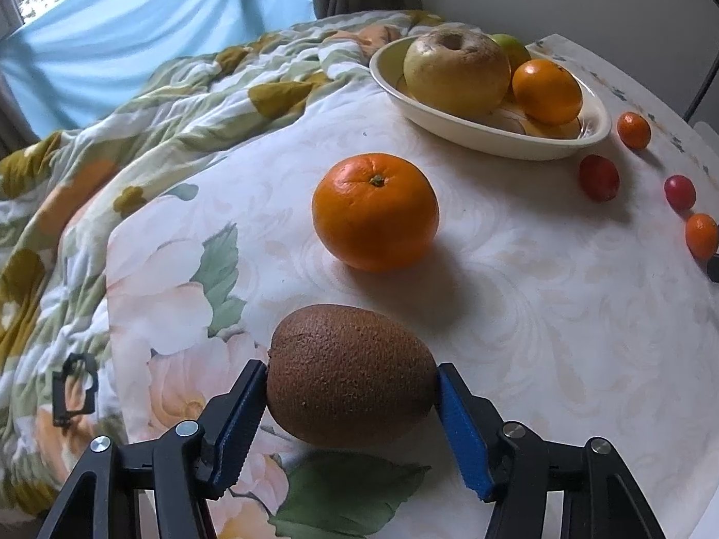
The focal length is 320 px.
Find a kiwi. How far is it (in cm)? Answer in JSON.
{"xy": [352, 378], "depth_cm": 9.4}
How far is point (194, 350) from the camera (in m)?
0.147
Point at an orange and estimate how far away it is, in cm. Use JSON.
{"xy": [375, 212], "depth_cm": 12.3}
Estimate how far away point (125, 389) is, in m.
0.136
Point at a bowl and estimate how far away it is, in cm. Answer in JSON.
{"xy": [507, 133], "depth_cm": 14.8}
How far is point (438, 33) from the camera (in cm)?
15.6
